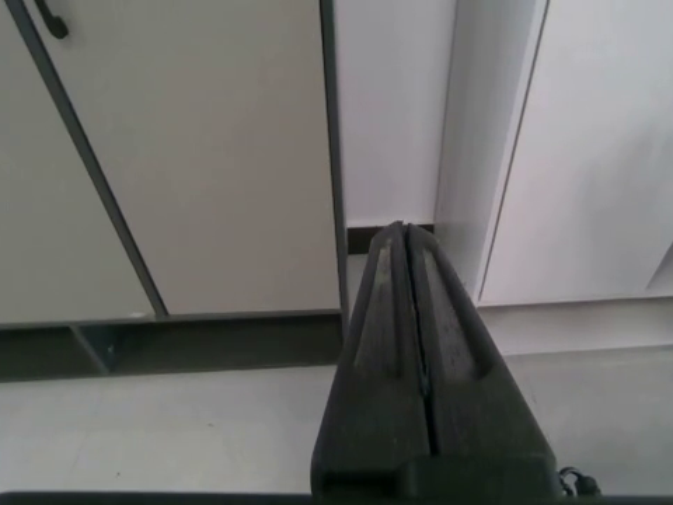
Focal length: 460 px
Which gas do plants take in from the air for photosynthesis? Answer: Carbon dioxide
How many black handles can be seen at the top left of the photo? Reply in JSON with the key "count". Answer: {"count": 1}
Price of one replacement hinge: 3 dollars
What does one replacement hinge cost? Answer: 3 dollars
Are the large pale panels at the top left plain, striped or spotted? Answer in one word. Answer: Plain
Would you say the floor at pixel <131, 435> sits under 0.9 metres away from the camera? (Y/N) Answer: Y
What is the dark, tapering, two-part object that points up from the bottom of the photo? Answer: It is the pair of closed jaws of a gripper.
